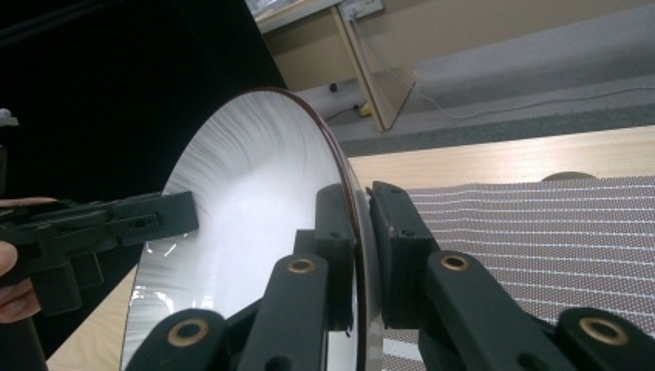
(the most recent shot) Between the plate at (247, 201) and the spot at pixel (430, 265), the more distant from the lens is the plate at (247, 201).
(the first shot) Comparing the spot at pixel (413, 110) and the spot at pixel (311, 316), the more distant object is the spot at pixel (413, 110).
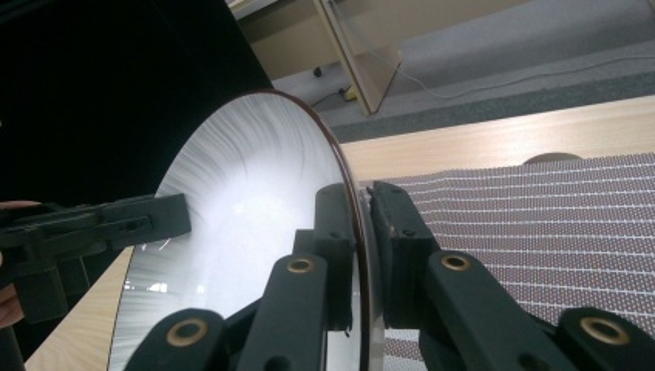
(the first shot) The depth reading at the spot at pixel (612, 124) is 123 centimetres.
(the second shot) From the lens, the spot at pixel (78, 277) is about 19 centimetres away.
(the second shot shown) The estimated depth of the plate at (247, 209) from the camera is 19 centimetres.
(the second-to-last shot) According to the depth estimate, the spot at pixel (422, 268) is 7 centimetres from the camera.
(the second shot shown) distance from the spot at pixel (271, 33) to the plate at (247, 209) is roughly 167 centimetres
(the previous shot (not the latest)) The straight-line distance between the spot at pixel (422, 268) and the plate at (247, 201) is 13 centimetres.
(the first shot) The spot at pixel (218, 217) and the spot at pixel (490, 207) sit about 25 centimetres from each other.
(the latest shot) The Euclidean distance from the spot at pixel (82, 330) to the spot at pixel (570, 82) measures 168 centimetres.
